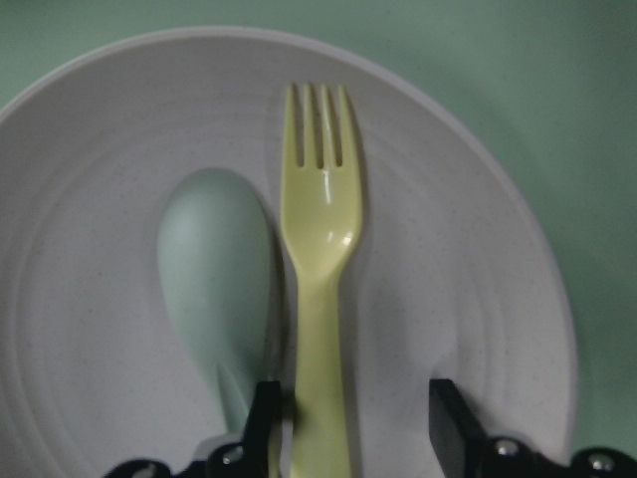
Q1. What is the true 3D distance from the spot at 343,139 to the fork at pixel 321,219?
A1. 2.5 cm.

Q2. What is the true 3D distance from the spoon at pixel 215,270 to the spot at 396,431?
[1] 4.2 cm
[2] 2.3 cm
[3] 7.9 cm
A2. [3] 7.9 cm

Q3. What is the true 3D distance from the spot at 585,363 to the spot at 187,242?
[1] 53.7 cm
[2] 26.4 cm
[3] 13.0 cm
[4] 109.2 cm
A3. [3] 13.0 cm

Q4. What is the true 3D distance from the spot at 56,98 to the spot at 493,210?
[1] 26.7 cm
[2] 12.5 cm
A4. [2] 12.5 cm

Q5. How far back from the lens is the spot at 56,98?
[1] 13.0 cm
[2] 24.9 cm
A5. [1] 13.0 cm

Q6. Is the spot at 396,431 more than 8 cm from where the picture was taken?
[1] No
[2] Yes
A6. [2] Yes

